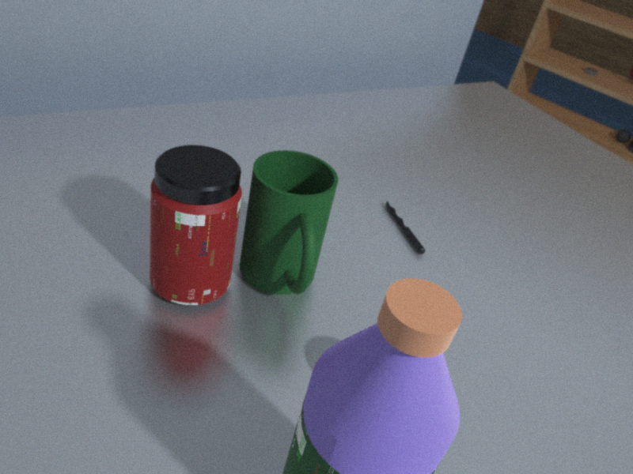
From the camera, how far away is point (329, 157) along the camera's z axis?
0.673m

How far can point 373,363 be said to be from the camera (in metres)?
0.221

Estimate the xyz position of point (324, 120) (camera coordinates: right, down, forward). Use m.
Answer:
(0.011, -0.157, 0.750)

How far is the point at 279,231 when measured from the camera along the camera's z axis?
0.431 m

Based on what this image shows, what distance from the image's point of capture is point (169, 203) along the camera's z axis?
1.255 ft

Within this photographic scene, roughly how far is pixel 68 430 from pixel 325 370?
196mm

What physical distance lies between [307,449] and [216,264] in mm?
199

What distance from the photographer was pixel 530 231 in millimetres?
627

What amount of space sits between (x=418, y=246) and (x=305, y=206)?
6.98 inches

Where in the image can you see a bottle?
[384,392]

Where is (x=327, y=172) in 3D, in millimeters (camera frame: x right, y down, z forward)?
(9, -53, 455)

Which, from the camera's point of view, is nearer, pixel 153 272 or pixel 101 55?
pixel 153 272

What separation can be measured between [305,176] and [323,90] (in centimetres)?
50.9

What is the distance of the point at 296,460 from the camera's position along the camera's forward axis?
0.263 metres

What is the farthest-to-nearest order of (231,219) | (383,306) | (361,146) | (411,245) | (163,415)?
(361,146)
(411,245)
(231,219)
(163,415)
(383,306)

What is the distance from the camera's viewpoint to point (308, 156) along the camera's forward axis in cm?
46.1

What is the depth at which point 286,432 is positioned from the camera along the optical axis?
37.0 centimetres

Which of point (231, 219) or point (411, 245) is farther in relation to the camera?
point (411, 245)
